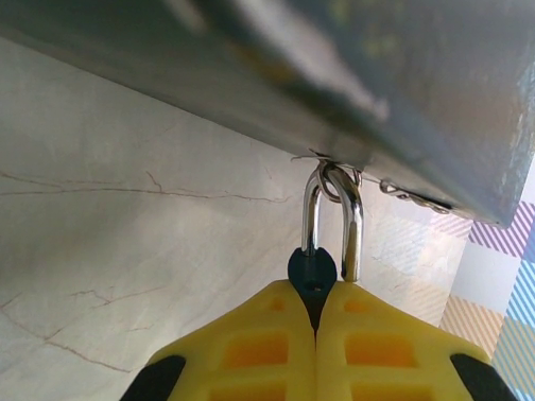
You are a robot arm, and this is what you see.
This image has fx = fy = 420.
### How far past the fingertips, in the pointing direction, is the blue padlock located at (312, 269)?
about 0.2 inches

